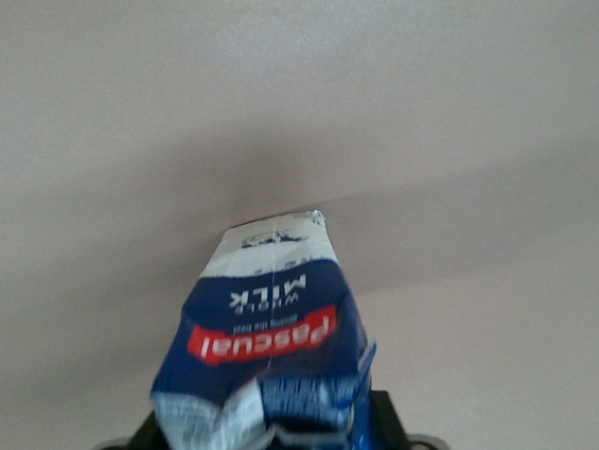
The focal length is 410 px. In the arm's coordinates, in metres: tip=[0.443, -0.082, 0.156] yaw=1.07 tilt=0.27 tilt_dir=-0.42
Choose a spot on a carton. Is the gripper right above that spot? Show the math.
Carton: at (268, 350)
Where the gripper would land: (276, 405)
Offset right in the picture ~ -0.002 m
Offset up in the picture ~ 0.027 m
Picture right, in the arm's axes = (cos(yaw), sin(yaw)) = (cos(1.07), sin(1.07)) = (0.480, 0.877)
Picture up, in the arm's axes = (-sin(yaw), cos(yaw)) = (-0.877, 0.480)
Move = offset right * picture right + offset up * picture up = -0.002 * (0.480, 0.877) + 0.027 * (-0.877, 0.480) = (-0.025, 0.011) m
New position = tip + move = (0.443, -0.082) + (-0.025, 0.011) = (0.418, -0.071) m
Length of the move = sqrt((-0.025)**2 + 0.011**2) = 0.027 m
Lined up (within 0.02 m)? 0.027 >= 0.02, so no
